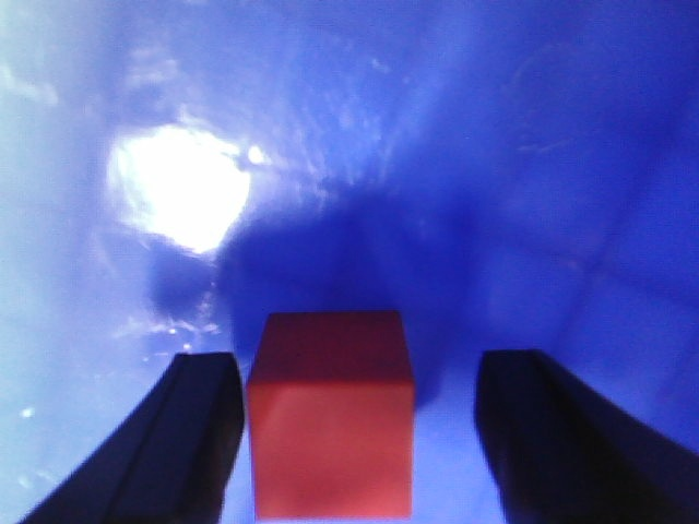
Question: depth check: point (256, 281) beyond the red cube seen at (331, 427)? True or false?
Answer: true

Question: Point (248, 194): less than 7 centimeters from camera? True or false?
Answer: false

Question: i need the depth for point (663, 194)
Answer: 14.7 centimeters

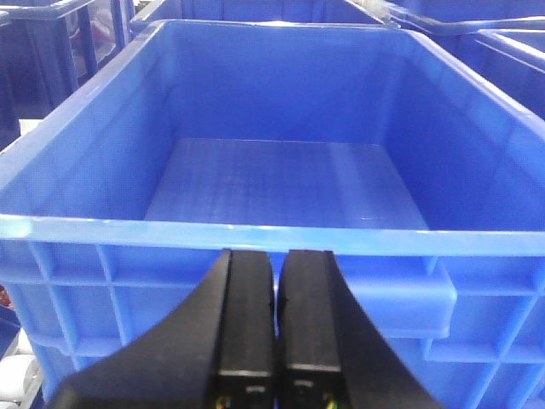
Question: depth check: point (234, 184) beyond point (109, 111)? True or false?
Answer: true

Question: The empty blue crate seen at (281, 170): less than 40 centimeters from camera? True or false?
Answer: false

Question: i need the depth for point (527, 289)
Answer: 19.2 centimeters

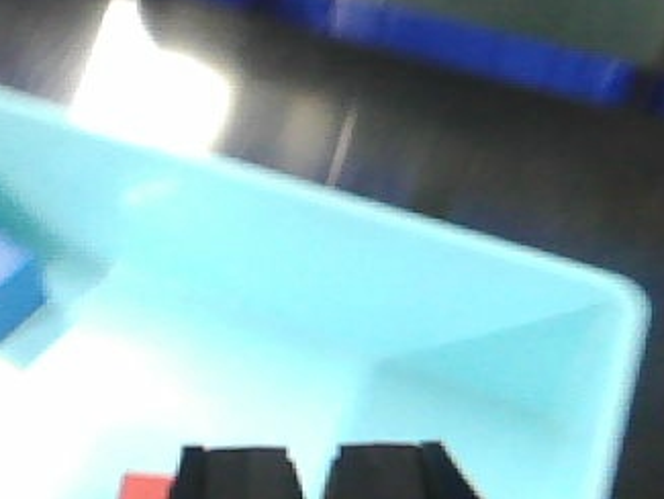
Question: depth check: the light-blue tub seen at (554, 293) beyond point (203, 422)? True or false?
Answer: false

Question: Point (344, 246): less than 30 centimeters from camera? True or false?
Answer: false

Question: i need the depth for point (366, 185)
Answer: 54.9 centimeters

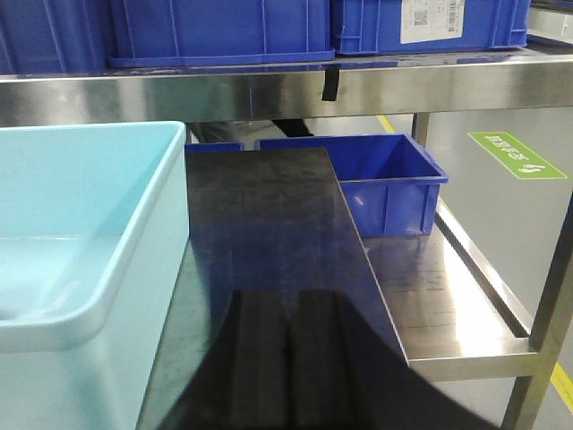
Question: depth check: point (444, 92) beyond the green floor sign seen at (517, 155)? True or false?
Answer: false

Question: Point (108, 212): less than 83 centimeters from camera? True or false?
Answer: true

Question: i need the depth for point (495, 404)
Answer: 114.5 centimeters

